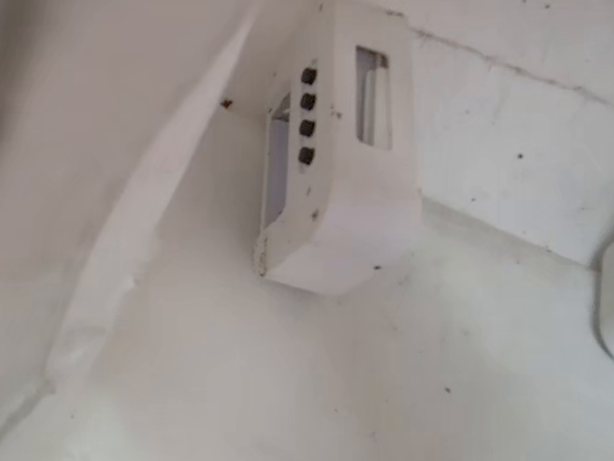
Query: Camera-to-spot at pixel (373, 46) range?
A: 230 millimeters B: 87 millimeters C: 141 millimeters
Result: A
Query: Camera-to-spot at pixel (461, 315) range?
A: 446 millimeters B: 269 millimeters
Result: B
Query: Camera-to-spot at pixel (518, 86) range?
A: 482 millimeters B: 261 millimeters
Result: B
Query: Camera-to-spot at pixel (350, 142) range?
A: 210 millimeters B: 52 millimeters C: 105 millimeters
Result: A
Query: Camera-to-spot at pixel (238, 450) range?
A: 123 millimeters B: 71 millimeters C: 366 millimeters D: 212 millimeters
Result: D
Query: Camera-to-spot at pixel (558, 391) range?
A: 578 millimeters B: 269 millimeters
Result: B
